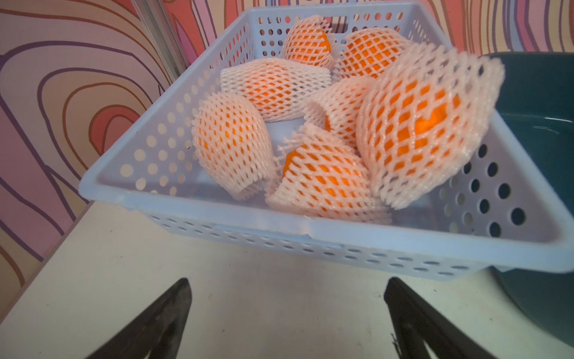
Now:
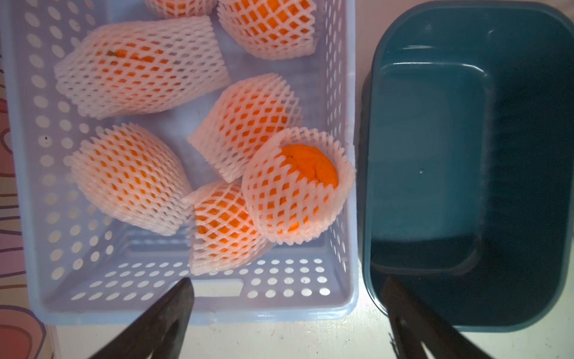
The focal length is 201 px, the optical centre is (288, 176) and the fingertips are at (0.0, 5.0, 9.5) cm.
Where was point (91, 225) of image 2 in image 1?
[171, 166]
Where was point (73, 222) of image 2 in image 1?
[167, 148]
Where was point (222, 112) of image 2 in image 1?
[342, 87]
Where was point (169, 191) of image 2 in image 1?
[258, 157]
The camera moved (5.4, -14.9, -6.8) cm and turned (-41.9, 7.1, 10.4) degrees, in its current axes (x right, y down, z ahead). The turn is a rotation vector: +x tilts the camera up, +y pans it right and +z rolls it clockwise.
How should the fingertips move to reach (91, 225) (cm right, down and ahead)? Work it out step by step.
Match in image 1: (171, 166)
Lens distortion: small
With the camera's turn undone = (171, 166) rotated by (41.9, -7.1, -10.4) degrees = (65, 7)
Shift in y = 7 - 225 = -218 px
Pixels from centre = 7 - 176 = -169 px
Depth = (focal length * move down - pixels from centre * move ahead) / shift = (201 * (-14.9) - (-169) * (-6.8)) / (-218) = (-2994.9 - 1149.2) / (-218) = -4144.1 / (-218) = 19.0 cm
Right of the camera ~ -18.7 cm
Down from the camera ~ 4.4 cm
Offset = (right, down, depth) - fingertips = (-18.7, 4.4, 19.0) - (0.0, 5.0, 9.5) = (-18.7, -0.6, 9.5) cm
Would closing now pinch that exact spot? no
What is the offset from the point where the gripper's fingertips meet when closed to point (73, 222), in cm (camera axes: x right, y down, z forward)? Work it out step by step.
Match in image 1: (167, 148)
Lens distortion: small
With the camera's turn undone = (167, 148) rotated by (41.9, -7.1, -10.4) degrees = (33, -29)
Shift in y = -29 - 222 = -251 px
Pixels from centre = -29 - 176 = -205 px
Depth = (focal length * move down - pixels from centre * move ahead) / shift = (201 * (-14.9) - (-205) * (-6.8)) / (-251) = (-2994.9 - 1394) / (-251) = -4388.9 / (-251) = 17.5 cm
Right of the camera ~ -18.8 cm
Down from the camera ~ 3.8 cm
Offset = (right, down, depth) - fingertips = (-18.8, 3.8, 17.5) - (0.0, 5.0, 9.5) = (-18.8, -1.2, 8.0) cm
Would closing now pinch that exact spot? no
